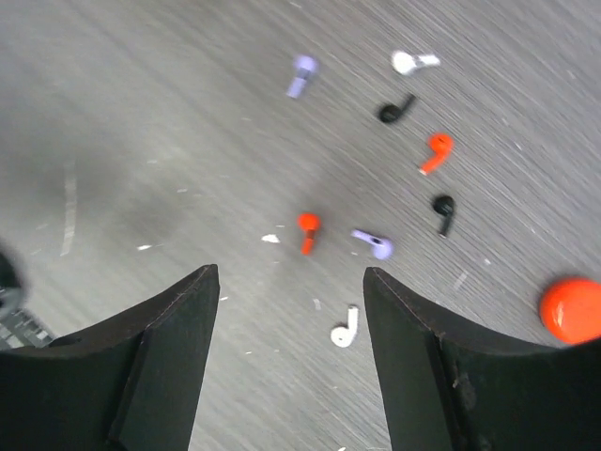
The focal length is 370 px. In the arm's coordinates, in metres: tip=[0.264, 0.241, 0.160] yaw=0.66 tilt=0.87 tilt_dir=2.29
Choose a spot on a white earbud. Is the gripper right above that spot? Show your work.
White earbud: at (343, 335)
Where the gripper would land: (305, 251)
Offset right in the image ≈ 0.030 m
Offset up in the image ≈ -0.065 m
Image right, in the arm's axes = (cos(yaw), sin(yaw)) = (cos(0.66), sin(0.66)) = (0.790, 0.613)
Image up, in the arm's axes = (-sin(yaw), cos(yaw)) = (-0.613, 0.790)
Move = offset right · image right + offset up · image up = 0.030 · (0.790, 0.613) + (-0.065) · (-0.613, 0.790) = (0.064, -0.033) m
Target = tip + move = (0.264, 0.241) + (0.064, -0.033) = (0.328, 0.208) m
Length of the move = √(0.064² + (-0.033)²) = 0.072 m
Lined up (within 0.02 m)? 0.072 ≥ 0.02, so no
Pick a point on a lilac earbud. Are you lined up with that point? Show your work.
Lilac earbud: at (305, 65)
Where the gripper would land: (305, 251)
Offset right in the image ≈ 0.000 m
Offset up in the image ≈ 0.142 m
Image right, in the arm's axes = (cos(yaw), sin(yaw)) = (cos(0.66), sin(0.66)) = (0.790, 0.613)
Image up, in the arm's axes = (-sin(yaw), cos(yaw)) = (-0.613, 0.790)
Move = offset right · image right + offset up · image up = 0.000 · (0.790, 0.613) + 0.142 · (-0.613, 0.790) = (-0.087, 0.112) m
Target = tip + move = (0.264, 0.241) + (-0.087, 0.112) = (0.177, 0.353) m
Length of the move = √((-0.087)² + 0.112²) = 0.142 m
Lined up (within 0.02 m)? 0.142 ≥ 0.02, so no
